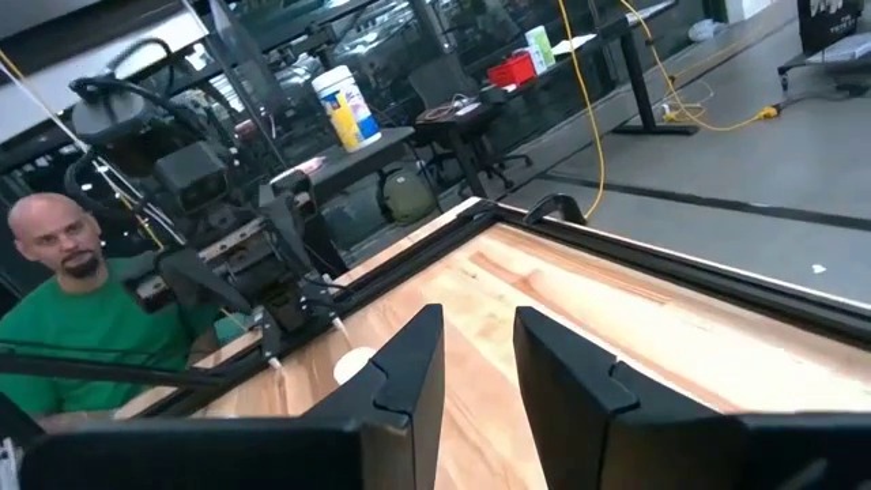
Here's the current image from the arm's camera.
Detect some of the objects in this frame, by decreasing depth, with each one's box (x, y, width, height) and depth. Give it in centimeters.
- dark green backpack: [377, 169, 60, 56]; 360.1 cm
- black office chair: [410, 53, 122, 136]; 350.5 cm
- black desk: [508, 0, 190, 135]; 262.9 cm
- black desk: [415, 103, 84, 94]; 252.6 cm
- green and white box: [525, 26, 30, 48]; 240.9 cm
- red plastic bin: [487, 53, 48, 34]; 235.8 cm

